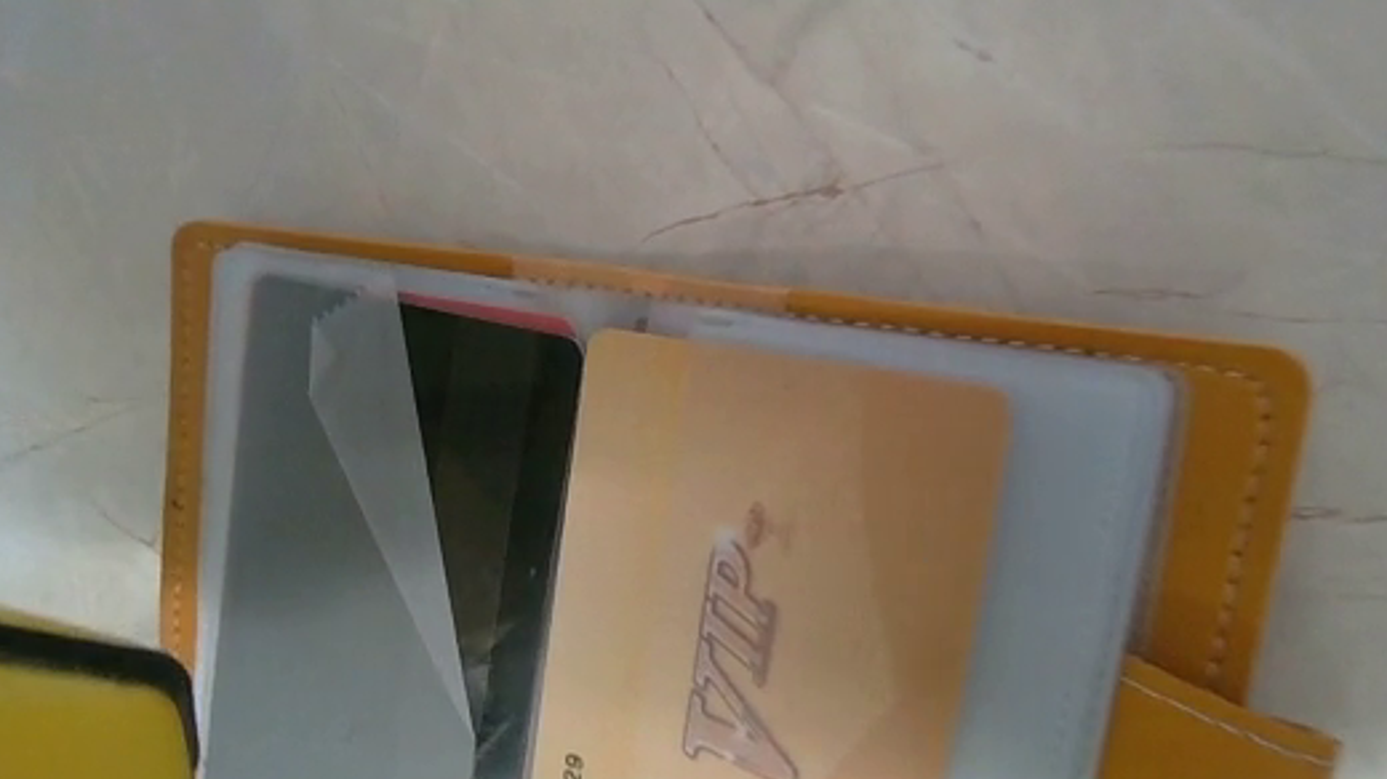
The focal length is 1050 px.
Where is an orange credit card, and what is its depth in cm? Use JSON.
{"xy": [780, 516], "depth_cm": 12.5}
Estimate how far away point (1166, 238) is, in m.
0.12
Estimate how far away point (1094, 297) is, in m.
0.12
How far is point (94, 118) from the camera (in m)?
0.17
